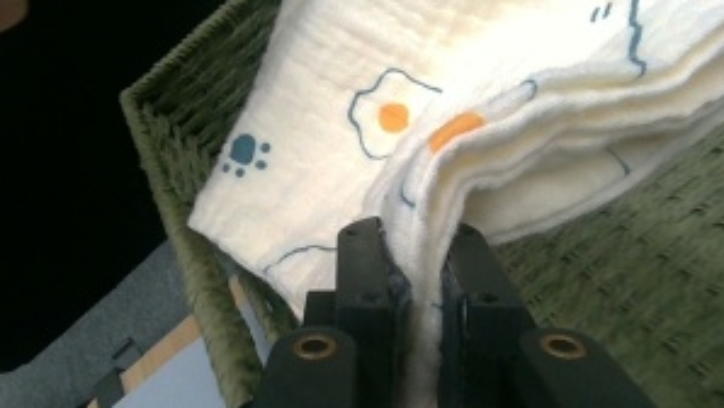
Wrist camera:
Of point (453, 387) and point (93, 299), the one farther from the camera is point (93, 299).
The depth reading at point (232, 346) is 13.7 cm.
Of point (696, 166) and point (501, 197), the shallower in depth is point (501, 197).
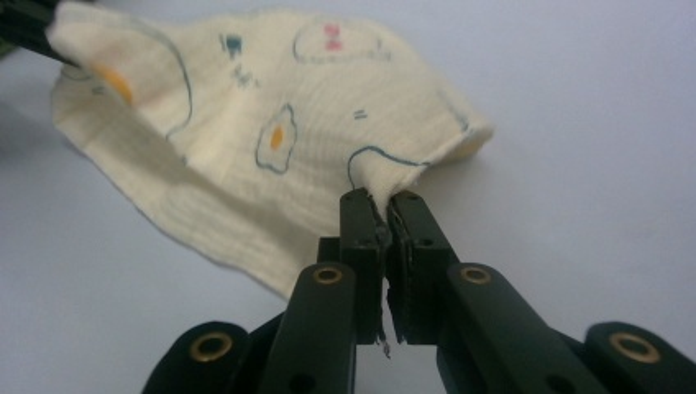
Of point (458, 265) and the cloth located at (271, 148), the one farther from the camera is the cloth located at (271, 148).
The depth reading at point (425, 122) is 16.6 cm.
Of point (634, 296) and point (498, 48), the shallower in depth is point (634, 296).
